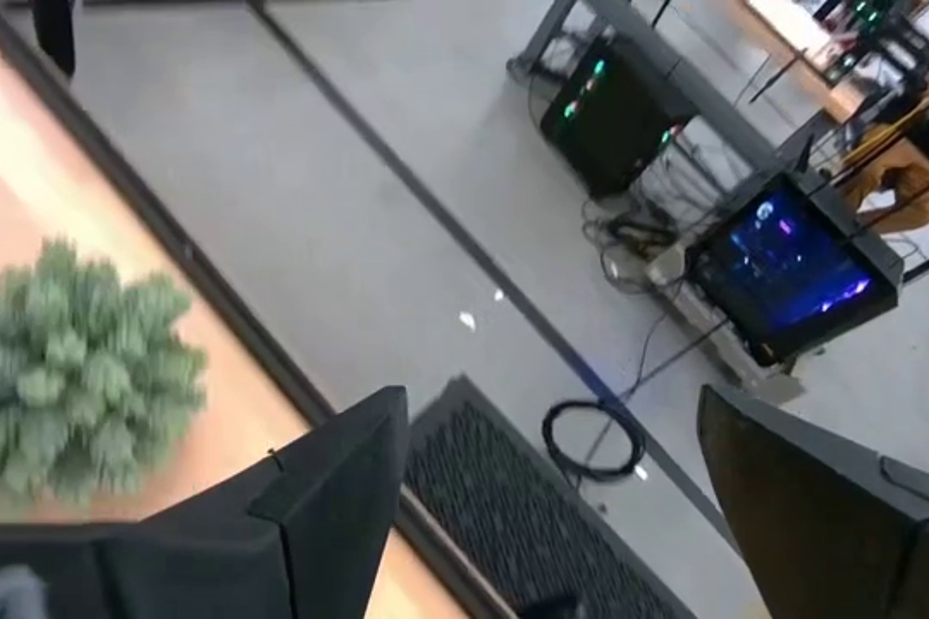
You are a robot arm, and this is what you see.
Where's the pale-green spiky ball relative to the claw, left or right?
My answer: left.

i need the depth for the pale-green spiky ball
That's 288 mm.

